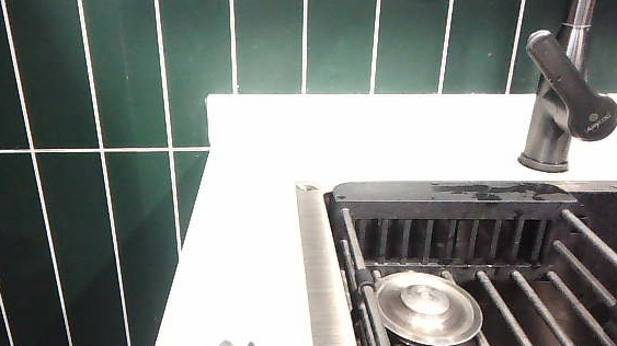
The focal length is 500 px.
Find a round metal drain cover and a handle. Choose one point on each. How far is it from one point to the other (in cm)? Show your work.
Round metal drain cover: pixel (432, 312), depth ≈ 37.8 cm
Handle: pixel (590, 114), depth ≈ 42.3 cm
Difference in the image plane ≈ 21.3 cm
Depth difference = 42.3 - 37.8 = 4.5 cm
Distance = sqrt(difference in the image plane^2 + depth difference^2) = sqrt(21.3^2 + 4.5^2) = 21.8 cm
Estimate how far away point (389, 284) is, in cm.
41.4
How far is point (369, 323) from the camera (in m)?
0.31
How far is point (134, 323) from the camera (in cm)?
65.8
